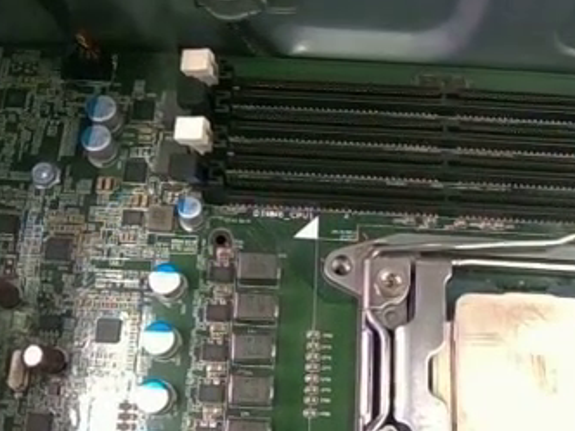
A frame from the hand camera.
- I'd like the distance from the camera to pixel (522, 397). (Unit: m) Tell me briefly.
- About 0.163 meters from the camera.
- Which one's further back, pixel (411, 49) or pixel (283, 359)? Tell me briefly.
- pixel (411, 49)
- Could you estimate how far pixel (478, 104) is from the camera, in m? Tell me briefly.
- About 0.194 meters.
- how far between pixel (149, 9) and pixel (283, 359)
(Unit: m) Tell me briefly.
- approx 0.100 meters
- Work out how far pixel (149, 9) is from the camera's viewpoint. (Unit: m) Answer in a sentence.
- Its depth is about 0.187 meters.
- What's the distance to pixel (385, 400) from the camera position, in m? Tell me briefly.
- Roughly 0.166 meters.
